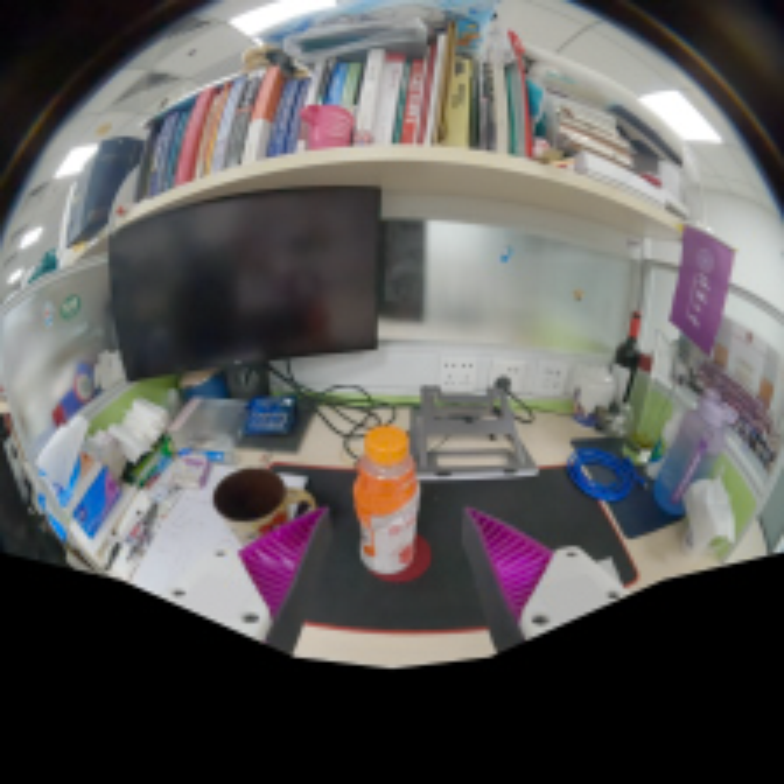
Tell me which of the shelf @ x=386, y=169 and the desk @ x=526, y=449 is more distant from the lens. Reply in plain English. -> Of the shelf and the desk, the more distant from the viewpoint is the desk.
Across, is the orange bottle @ x=386, y=502 bigger than 37mm? -> Yes.
Can you tell me whether the small red coaster or the orange bottle @ x=386, y=502 is closer to the camera? Reply in plain English. -> Between the orange bottle @ x=386, y=502 and the small red coaster, the nearer to the camera turns out to be the orange bottle.
Between the dark mug and the blue box, which is at greater depth? Reply in plain English. -> Of the dark mug and the blue box, the more remote from the camera is the blue box.
